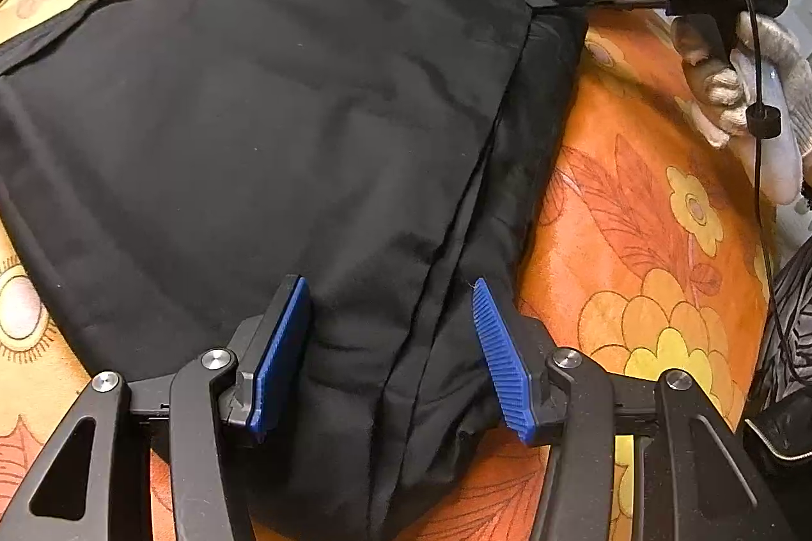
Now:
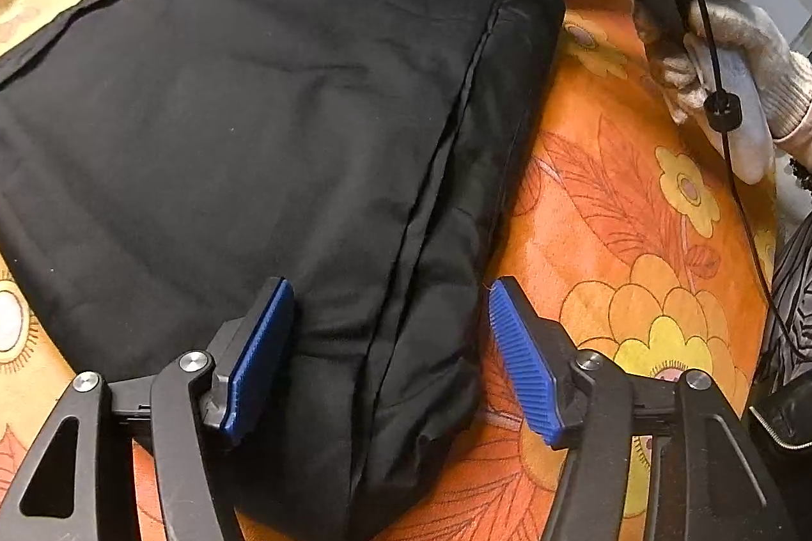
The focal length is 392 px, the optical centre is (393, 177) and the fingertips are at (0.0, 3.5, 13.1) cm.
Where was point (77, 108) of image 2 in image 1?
[92, 104]
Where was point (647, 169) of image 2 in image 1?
[659, 187]
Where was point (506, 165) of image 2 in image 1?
[535, 178]
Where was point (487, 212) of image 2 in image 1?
[519, 221]
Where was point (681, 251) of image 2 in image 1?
[688, 268]
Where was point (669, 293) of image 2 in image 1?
[676, 307]
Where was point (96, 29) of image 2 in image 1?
[116, 22]
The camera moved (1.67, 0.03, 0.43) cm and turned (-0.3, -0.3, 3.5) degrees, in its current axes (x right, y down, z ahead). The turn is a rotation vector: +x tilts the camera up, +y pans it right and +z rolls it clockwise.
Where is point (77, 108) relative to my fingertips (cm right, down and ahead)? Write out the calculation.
Match in image 1: (92, 104)
Lens distortion: too large to triangulate
Depth: about 12.6 cm
Right of the camera: about -13.6 cm
Down from the camera: about -3.0 cm
Offset = (right, down, depth) - fingertips = (-13.6, -3.0, 12.6) - (0.0, 3.5, 13.1) = (-13.6, -6.5, -0.5) cm
Between the fingers? no
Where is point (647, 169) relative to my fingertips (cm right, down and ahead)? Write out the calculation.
Match in image 1: (659, 187)
Lens distortion: too large to triangulate
Depth: about 21.6 cm
Right of the camera: about 16.5 cm
Down from the camera: about -0.6 cm
Offset = (right, down, depth) - fingertips = (16.5, -0.6, 21.6) - (0.0, 3.5, 13.1) = (16.5, -4.1, 8.5) cm
Between the fingers? no
